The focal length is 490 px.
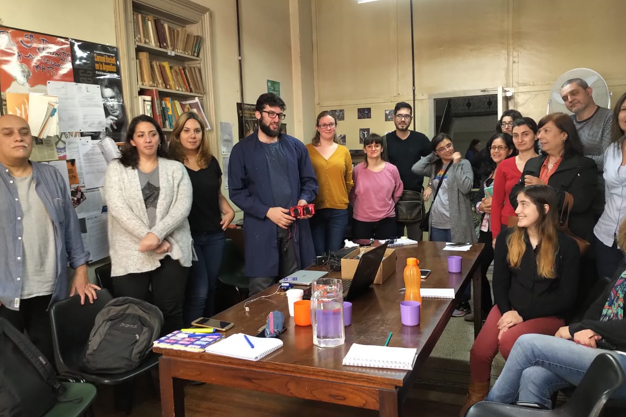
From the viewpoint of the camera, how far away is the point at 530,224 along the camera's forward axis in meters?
2.21

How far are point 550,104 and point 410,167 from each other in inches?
61.3

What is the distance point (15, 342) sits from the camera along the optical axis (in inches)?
69.8

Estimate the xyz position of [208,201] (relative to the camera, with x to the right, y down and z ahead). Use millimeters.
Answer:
(-651, -43, 3076)

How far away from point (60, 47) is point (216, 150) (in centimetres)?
170

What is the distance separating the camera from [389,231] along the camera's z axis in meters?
3.86

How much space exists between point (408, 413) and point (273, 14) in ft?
14.7

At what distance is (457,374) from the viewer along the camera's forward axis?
2849 millimetres

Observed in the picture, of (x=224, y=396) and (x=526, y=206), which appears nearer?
(x=526, y=206)

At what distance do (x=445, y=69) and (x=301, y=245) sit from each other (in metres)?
3.50

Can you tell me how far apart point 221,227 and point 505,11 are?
13.5 feet

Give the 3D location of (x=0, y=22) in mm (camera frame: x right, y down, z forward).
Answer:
(-1694, -1010, 2689)

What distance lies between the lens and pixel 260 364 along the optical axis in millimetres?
1487

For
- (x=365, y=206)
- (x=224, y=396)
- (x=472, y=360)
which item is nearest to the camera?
(x=472, y=360)

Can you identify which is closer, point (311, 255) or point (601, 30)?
point (311, 255)

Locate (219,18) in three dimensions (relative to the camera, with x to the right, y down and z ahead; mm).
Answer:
(-870, -1771, 4582)

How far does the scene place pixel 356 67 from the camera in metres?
6.08

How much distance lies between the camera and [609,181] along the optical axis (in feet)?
8.55

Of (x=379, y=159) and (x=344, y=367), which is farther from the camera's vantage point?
(x=379, y=159)

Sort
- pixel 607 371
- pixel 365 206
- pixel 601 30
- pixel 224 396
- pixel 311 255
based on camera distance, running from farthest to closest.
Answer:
pixel 601 30 → pixel 365 206 → pixel 311 255 → pixel 224 396 → pixel 607 371

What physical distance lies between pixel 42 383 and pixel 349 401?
1152mm

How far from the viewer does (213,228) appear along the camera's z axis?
3.10 m

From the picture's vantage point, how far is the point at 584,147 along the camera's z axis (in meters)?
3.04
